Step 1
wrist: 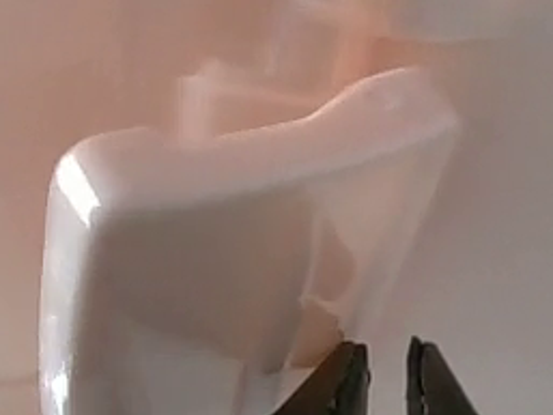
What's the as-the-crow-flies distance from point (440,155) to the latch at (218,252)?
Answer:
3.4 centimeters.
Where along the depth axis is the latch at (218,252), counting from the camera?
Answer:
10.9 centimeters.
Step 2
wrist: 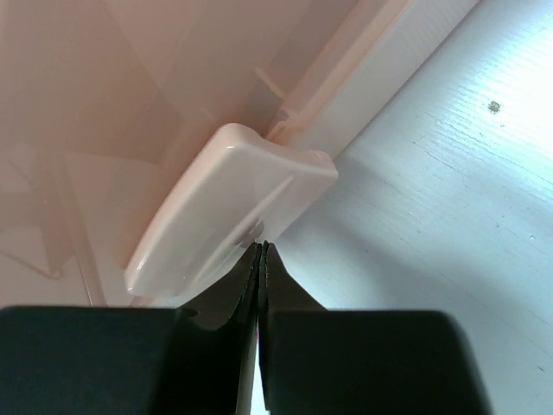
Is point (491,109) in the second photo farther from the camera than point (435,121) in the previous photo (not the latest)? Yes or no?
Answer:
Yes.
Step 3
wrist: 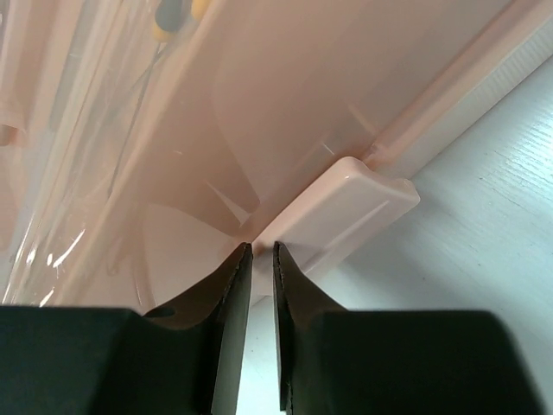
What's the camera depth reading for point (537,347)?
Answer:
20.0 centimeters.
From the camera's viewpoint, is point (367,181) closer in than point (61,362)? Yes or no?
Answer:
No.
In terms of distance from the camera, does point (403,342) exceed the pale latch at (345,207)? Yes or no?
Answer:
No.
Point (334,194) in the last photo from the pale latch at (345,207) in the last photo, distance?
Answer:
1.0 centimeters.
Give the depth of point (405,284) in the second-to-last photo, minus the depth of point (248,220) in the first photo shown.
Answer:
11.6 centimeters.
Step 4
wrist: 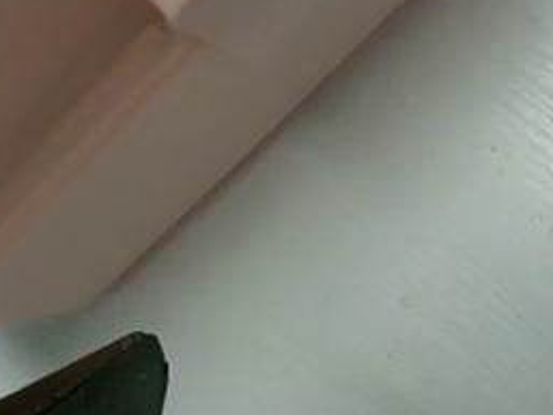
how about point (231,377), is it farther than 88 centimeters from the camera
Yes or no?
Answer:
No.
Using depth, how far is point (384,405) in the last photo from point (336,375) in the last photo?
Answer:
2.3 centimeters.
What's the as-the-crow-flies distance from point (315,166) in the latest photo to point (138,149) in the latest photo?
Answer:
8.8 centimeters.
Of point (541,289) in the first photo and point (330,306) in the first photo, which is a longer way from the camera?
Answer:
Point (541,289) in the first photo.
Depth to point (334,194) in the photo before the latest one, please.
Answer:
13.2 centimeters.
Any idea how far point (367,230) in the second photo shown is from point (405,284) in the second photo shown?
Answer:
4.3 centimeters.
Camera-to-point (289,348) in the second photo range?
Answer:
3.1 centimeters.
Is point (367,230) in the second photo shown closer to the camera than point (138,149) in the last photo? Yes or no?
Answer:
Yes.
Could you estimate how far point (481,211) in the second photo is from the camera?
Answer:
19.3 centimeters.
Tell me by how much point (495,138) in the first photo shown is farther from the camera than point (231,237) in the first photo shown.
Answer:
2.9 centimeters.
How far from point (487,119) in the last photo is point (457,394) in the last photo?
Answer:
10.5 centimeters.
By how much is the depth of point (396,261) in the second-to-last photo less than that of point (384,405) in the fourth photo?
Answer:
7.1 centimeters.
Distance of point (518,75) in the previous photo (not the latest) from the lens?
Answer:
19.0 centimeters.
